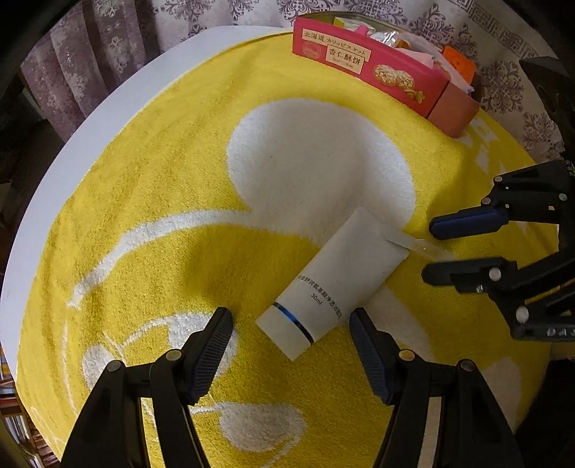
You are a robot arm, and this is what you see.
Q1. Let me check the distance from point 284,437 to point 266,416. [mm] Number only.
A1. 21

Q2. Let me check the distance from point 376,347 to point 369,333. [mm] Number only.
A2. 10

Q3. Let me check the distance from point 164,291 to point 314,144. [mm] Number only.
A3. 150

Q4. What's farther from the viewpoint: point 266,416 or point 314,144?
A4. point 314,144

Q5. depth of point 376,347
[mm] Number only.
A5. 86

